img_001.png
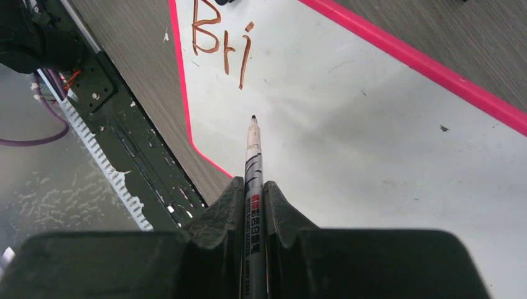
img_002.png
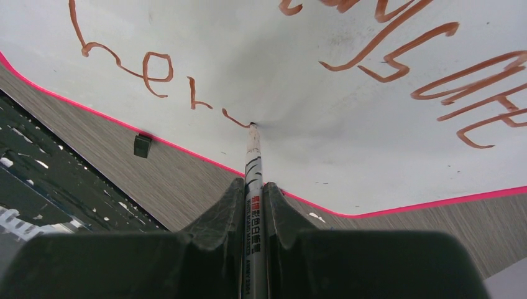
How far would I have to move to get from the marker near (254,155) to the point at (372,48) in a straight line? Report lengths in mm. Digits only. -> 81
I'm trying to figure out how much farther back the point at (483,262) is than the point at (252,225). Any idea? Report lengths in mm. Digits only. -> 293
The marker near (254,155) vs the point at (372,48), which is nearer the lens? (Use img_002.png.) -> point at (372,48)
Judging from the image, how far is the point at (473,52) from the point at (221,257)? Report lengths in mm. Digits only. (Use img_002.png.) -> 109
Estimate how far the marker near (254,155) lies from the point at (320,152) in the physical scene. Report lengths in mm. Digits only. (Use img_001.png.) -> 80
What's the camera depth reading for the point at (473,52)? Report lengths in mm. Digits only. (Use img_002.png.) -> 95
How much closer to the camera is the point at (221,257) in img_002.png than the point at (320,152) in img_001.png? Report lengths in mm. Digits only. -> 157
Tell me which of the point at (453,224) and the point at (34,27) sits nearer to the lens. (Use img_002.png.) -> point at (34,27)
